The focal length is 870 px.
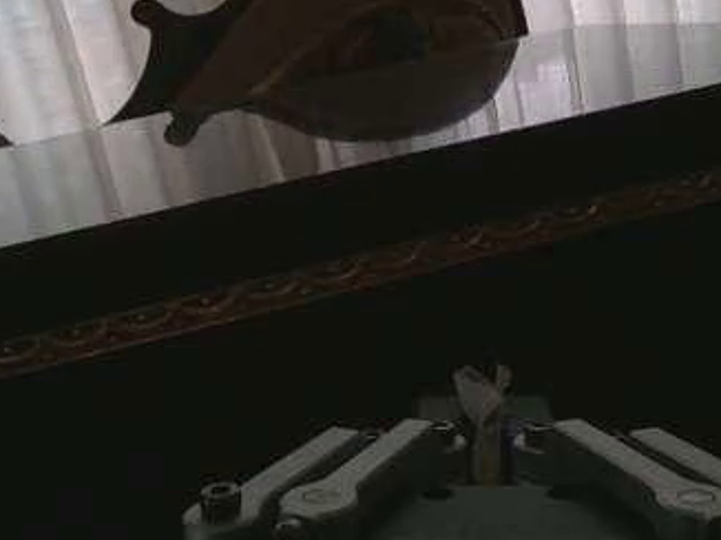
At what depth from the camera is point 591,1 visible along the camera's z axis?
2456mm

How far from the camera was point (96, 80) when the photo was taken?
2.384m

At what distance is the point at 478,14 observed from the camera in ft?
5.401

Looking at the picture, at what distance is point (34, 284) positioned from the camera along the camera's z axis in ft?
0.930

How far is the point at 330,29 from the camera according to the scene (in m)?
1.641

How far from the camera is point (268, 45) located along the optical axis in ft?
5.882

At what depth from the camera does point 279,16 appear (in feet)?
5.884

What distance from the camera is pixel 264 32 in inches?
70.88

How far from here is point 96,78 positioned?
2382 millimetres
